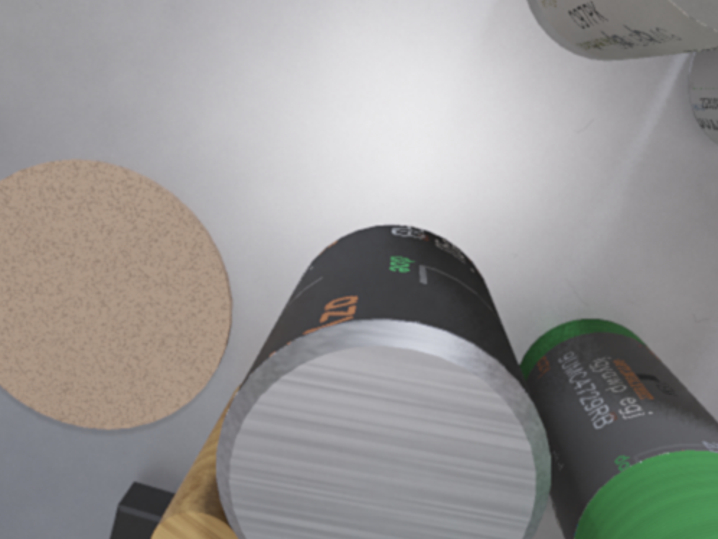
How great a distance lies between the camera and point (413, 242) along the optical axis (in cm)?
21.1

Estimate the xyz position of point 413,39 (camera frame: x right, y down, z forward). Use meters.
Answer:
(0.018, -0.076, 0.225)

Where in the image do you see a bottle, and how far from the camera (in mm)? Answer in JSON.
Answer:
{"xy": [668, 497], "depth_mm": 141}

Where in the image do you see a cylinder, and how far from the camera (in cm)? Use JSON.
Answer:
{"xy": [198, 528], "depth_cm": 17.9}

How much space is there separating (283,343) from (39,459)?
18.2 centimetres

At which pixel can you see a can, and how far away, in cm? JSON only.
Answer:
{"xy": [385, 433], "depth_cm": 14.1}

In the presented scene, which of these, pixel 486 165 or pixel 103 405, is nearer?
pixel 486 165

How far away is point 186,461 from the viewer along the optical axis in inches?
10.72

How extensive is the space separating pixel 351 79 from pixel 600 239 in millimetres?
103

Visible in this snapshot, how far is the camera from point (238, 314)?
0.835ft

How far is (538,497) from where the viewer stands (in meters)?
0.14

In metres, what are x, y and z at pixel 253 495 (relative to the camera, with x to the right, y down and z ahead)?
(-0.023, 0.049, 0.147)

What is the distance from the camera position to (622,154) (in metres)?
0.23

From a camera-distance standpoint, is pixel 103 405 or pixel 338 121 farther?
pixel 103 405

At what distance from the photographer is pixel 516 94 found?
22.7 centimetres

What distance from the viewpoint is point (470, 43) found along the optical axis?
0.22m

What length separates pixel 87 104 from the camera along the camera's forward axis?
23.8cm

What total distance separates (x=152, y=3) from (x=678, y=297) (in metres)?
0.21

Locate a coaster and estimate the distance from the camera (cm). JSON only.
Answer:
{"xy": [91, 293], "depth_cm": 25.2}

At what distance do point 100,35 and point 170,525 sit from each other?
0.16 meters
